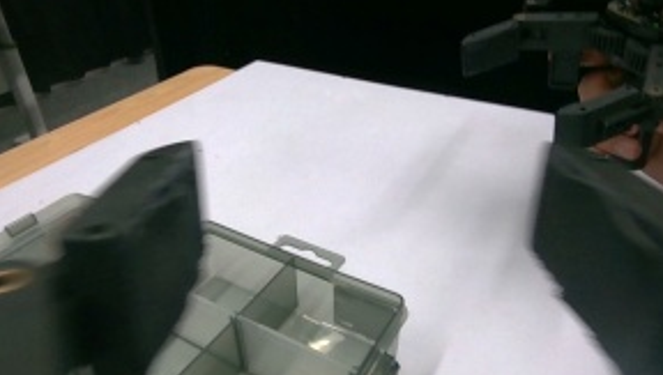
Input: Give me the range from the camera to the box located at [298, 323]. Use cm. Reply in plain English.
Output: The depth of the box located at [298, 323] is 27.9 cm.
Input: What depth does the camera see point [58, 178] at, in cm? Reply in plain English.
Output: Looking through the camera, point [58, 178] is about 41.9 cm away.
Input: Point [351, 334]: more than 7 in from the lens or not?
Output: Yes.
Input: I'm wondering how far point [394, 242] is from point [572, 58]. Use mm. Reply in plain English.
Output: Going straight from point [572, 58] to point [394, 242] covers 163 mm.
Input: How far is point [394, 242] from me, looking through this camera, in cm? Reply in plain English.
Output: Looking through the camera, point [394, 242] is about 34.2 cm away.
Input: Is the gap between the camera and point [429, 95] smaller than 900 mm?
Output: Yes.
